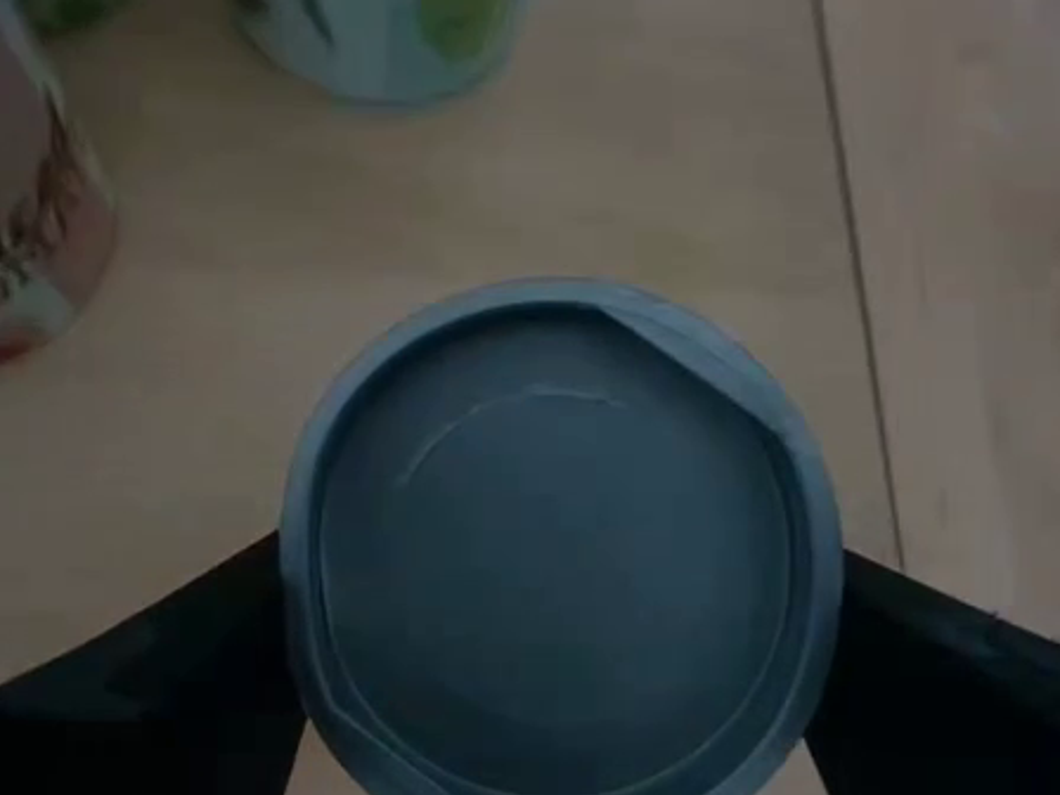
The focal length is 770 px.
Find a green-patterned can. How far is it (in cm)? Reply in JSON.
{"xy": [391, 50], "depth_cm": 14.9}
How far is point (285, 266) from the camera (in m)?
0.152
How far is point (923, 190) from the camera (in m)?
0.230
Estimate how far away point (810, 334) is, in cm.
17.9
